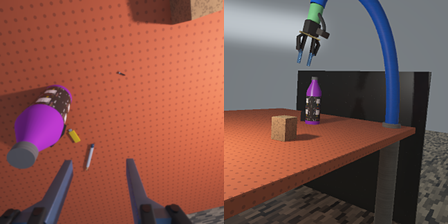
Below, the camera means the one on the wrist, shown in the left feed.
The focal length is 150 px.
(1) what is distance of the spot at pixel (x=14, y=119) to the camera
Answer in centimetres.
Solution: From where the picture was taken, the spot at pixel (x=14, y=119) is about 37.5 centimetres away.
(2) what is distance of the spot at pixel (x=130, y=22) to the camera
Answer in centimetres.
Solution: From where the picture was taken, the spot at pixel (x=130, y=22) is about 32.3 centimetres away.
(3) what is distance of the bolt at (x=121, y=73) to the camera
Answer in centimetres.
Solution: From where the picture was taken, the bolt at (x=121, y=73) is about 36.1 centimetres away.
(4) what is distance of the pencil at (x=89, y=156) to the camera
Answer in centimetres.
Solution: From where the picture was taken, the pencil at (x=89, y=156) is about 44.0 centimetres away.
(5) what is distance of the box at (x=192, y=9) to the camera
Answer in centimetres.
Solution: From where the picture was taken, the box at (x=192, y=9) is about 26.5 centimetres away.
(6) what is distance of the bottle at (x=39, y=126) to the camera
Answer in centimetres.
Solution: From where the picture was taken, the bottle at (x=39, y=126) is about 20.4 centimetres away.
